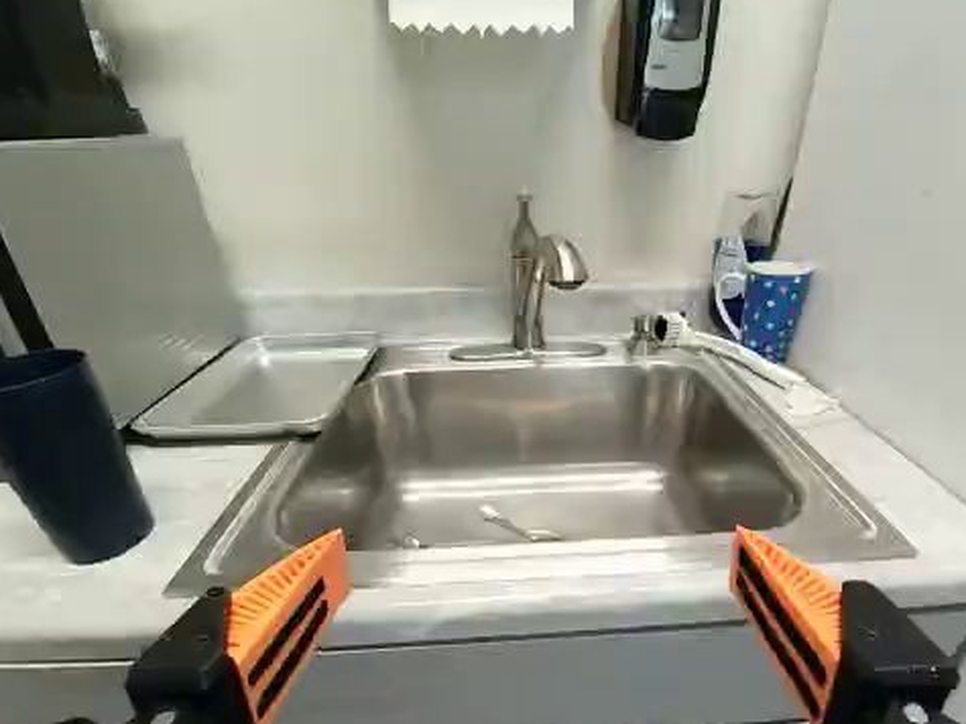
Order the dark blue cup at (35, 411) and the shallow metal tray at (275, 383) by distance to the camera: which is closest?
the dark blue cup
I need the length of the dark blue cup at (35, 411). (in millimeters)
About 181 millimeters, I think.
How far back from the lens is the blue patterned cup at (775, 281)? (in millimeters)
Looks like 713 millimeters.
